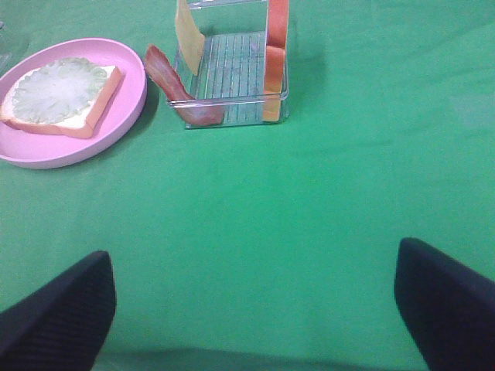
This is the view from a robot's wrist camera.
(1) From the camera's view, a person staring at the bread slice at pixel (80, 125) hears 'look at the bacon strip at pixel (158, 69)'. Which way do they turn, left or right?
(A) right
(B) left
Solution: A
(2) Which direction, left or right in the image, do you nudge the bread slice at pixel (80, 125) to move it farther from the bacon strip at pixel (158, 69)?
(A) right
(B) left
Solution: B
